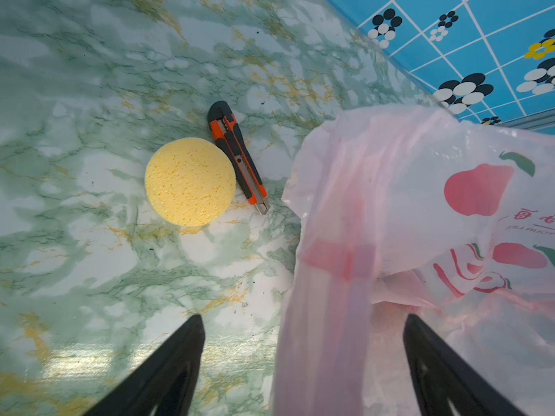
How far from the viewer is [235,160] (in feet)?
1.108

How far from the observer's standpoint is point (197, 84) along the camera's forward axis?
333mm

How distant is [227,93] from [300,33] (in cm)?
19.6

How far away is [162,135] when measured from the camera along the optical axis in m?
0.312

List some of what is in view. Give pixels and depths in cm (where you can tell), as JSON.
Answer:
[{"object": "bag", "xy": [424, 216]}, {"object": "orange utility knife", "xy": [238, 154], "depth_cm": 34.2}, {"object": "round yellow sponge", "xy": [190, 181], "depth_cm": 29.2}]

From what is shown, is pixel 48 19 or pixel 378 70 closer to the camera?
pixel 48 19

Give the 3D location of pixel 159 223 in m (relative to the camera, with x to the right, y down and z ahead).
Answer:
(-0.144, 0.016, 0.308)

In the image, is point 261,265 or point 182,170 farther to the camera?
point 261,265

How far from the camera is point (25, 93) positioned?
25.9 centimetres

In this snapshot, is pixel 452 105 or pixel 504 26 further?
pixel 452 105

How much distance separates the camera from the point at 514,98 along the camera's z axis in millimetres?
593

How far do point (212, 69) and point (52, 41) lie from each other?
16.6 cm

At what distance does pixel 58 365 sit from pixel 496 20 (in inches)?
34.13

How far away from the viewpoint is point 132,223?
0.971 ft

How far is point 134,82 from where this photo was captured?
300 millimetres

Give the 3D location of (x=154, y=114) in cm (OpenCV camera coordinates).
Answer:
(-15.4, -11.2, 30.9)

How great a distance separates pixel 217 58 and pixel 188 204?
0.211 meters

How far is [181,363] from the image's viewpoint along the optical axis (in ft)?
0.284
